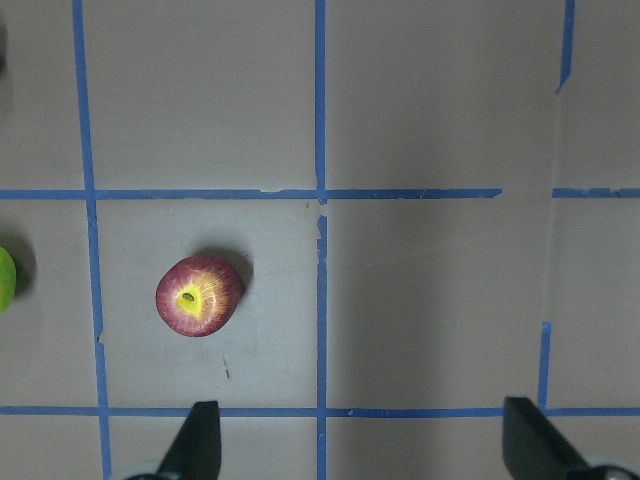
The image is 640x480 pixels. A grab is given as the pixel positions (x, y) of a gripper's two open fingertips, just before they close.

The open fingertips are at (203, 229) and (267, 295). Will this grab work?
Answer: No

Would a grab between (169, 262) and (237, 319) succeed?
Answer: Yes

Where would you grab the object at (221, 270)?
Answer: [[170, 259], [233, 325]]

